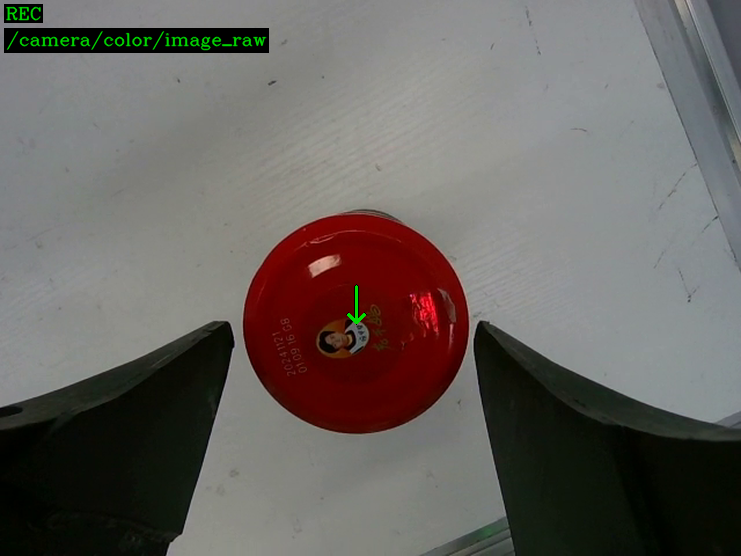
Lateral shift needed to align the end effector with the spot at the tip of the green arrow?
right 0.002 meters
